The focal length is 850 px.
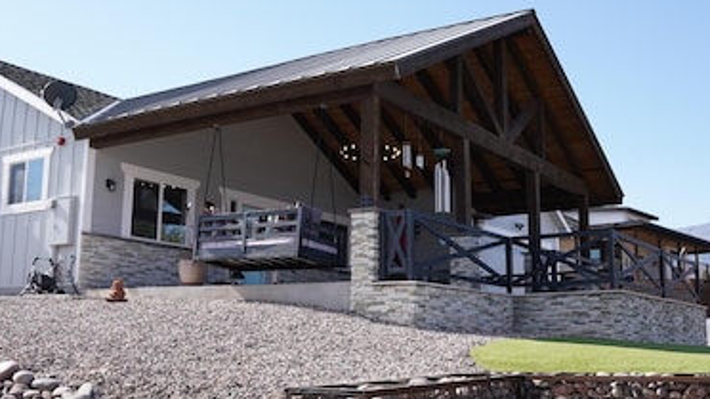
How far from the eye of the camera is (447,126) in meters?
13.7

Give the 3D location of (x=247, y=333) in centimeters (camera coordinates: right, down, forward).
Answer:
(-115, 142, 922)

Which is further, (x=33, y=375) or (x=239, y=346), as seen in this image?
(x=239, y=346)

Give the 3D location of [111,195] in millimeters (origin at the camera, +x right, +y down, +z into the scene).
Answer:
(-4206, -72, 14955)

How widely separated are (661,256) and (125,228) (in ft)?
30.8

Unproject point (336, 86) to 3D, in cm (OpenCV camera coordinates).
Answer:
(-25, -158, 1192)

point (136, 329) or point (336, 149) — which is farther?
point (336, 149)

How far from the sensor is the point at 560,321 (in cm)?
1298

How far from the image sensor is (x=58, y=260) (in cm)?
1453

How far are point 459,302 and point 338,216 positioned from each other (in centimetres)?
798

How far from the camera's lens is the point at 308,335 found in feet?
30.8

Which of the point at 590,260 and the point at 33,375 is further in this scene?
the point at 590,260

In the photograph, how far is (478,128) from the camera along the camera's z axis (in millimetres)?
14699

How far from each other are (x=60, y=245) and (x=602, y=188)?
11527 millimetres

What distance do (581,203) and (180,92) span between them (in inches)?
351

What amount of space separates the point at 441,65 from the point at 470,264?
3.72 meters

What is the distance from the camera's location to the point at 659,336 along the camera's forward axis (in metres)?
14.0

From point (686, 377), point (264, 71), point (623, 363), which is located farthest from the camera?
point (264, 71)

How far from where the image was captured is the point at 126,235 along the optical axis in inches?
595

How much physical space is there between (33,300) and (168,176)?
5103 millimetres

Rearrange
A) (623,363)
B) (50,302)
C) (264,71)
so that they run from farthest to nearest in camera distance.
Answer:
(264,71) > (50,302) > (623,363)

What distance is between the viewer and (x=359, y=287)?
37.0 feet

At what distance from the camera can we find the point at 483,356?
29.3 feet
